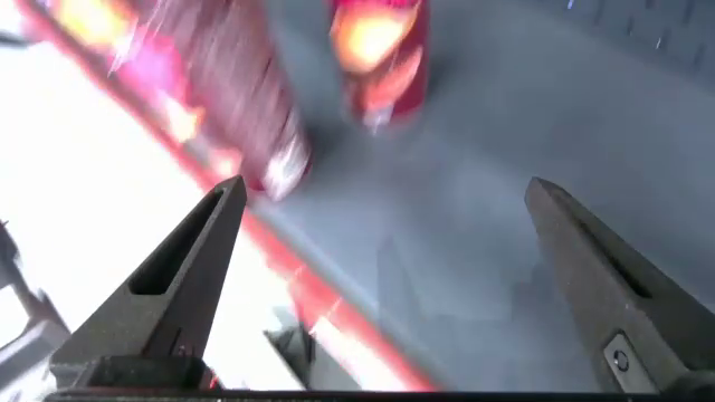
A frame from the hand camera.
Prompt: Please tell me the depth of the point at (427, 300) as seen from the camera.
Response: The depth is 0.21m.

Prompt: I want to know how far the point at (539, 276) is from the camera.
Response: Maybe 0.22m.

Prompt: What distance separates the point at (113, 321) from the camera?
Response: The depth is 0.07m.

